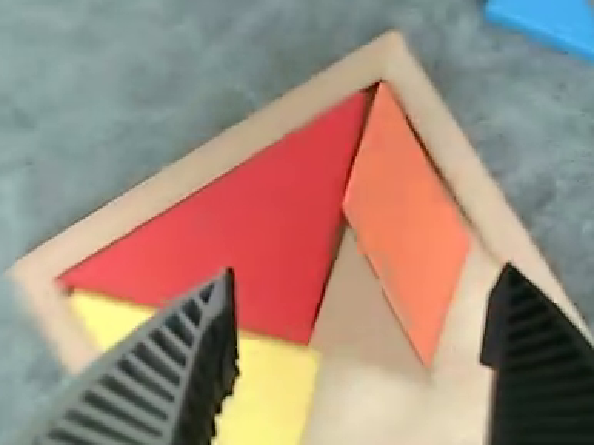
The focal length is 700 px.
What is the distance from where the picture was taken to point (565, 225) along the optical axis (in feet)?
0.608

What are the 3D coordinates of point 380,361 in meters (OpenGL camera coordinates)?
(0.022, -0.036, -0.182)

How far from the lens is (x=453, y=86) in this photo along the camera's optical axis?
0.601 ft

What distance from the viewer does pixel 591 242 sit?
186 mm

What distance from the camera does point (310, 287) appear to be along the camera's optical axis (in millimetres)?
178

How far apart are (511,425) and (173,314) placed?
5.2 centimetres

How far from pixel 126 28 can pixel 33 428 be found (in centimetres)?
12.1

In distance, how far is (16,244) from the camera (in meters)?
0.188

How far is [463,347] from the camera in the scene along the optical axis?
0.597 ft

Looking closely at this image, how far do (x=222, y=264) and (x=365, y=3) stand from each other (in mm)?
77

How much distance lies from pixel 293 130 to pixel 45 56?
6.9cm

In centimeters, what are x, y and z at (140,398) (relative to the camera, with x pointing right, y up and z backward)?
(-2.1, -2.3, -9.4)

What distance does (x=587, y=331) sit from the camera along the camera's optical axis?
0.605 feet

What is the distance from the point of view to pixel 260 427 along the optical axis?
0.181 metres

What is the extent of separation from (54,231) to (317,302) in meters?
0.073

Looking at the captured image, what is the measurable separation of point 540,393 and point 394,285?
8.0cm

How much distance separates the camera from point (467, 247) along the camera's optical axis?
18.0 centimetres

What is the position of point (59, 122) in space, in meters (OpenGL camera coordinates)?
(-0.063, 0.027, -0.184)
